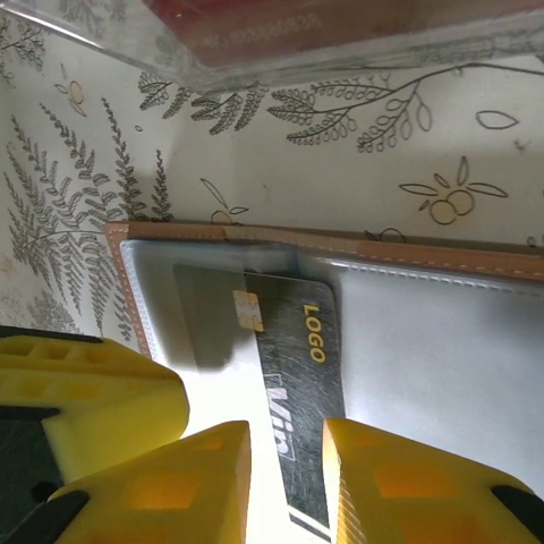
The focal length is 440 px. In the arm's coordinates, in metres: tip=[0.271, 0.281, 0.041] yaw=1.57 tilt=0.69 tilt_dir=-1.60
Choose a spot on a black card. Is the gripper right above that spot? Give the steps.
Black card: at (302, 363)
Spot straight below the gripper: (355, 376)
Offset right in the image ≈ -0.016 m
Offset up in the image ≈ -0.002 m
Image right, in the arm's axes = (cos(yaw), sin(yaw)) = (cos(1.57), sin(1.57)) = (0.001, 1.000)
Image up, in the arm's axes = (-sin(yaw), cos(yaw)) = (-1.000, 0.001)
Move = offset right × image right + offset up × image up = -0.016 × (0.001, 1.000) + (-0.002) × (-1.000, 0.001) = (0.002, -0.016) m
New position = tip + move = (0.271, 0.281) + (0.002, -0.016) = (0.273, 0.265) m
Length of the move = √(0.002² + (-0.016)²) = 0.016 m
Lined up (within 0.02 m)? 0.016 < 0.02, so yes
